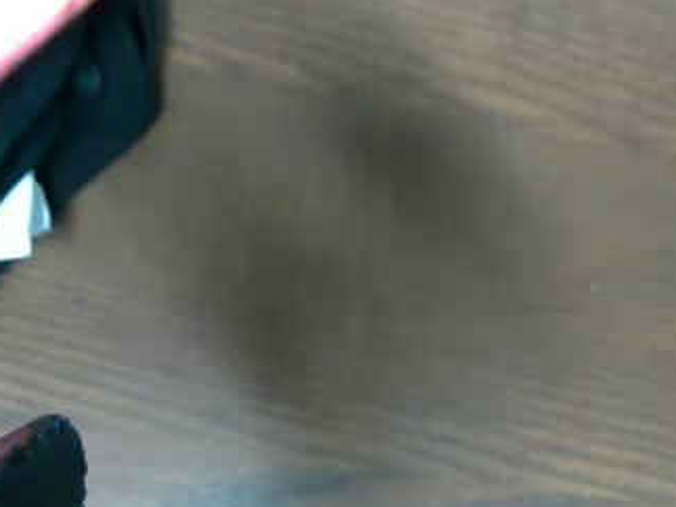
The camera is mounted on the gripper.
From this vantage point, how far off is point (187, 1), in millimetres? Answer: 371 mm
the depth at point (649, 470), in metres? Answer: 0.313 m
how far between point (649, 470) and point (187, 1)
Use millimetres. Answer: 336 mm
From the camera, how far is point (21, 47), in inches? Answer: 10.1 in
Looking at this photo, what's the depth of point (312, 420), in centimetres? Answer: 31.2 cm
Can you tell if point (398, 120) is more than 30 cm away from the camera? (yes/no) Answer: yes
